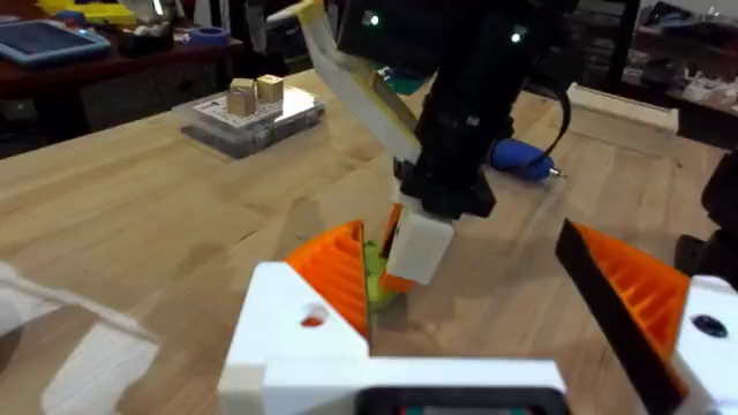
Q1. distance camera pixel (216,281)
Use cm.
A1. 37.0 cm

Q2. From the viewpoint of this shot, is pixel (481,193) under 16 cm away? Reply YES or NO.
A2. NO

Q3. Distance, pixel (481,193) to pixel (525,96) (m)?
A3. 0.644 m

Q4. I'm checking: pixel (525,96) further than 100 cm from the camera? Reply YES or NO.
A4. NO

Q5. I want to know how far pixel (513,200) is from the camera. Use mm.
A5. 522 mm

